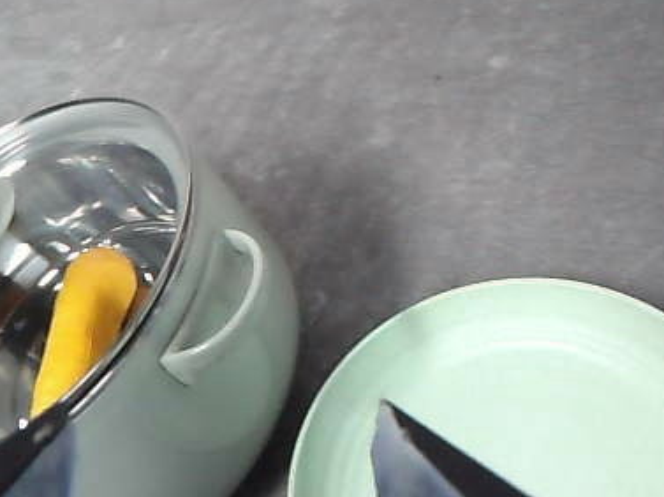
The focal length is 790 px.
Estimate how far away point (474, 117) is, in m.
0.501
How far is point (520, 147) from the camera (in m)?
0.470
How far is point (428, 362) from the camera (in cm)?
40.8
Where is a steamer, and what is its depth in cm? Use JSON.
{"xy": [213, 379], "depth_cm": 36.6}
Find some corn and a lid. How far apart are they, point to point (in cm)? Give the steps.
Corn: pixel (87, 319), depth ≈ 44.4 cm
Lid: pixel (71, 185), depth ≈ 50.8 cm
Gap across the image ≈ 8.5 cm
Depth gap = 50.8 - 44.4 = 6.4 cm
Straight-line distance = √(gap across the image² + depth gap²) = √(8.5² + 6.4²) = 10.6 cm
